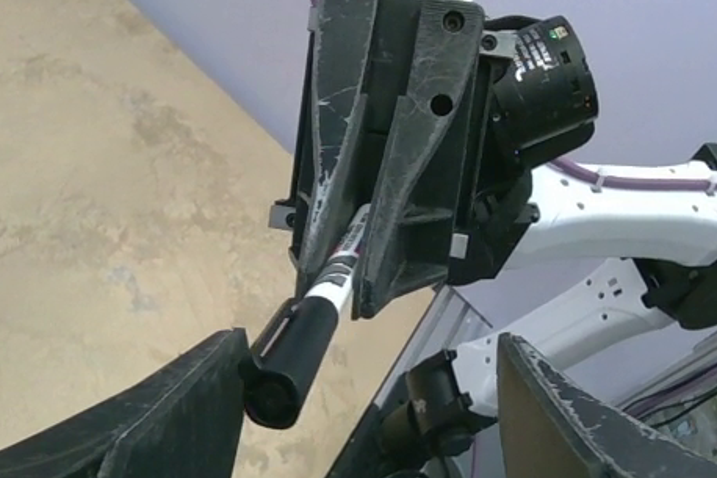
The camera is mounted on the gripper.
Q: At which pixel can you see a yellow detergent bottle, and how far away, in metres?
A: not in this picture
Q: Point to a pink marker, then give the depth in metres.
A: not in frame
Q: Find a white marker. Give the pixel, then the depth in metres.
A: x=334, y=292, 0.17 m
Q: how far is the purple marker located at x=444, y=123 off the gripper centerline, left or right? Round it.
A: purple marker not found
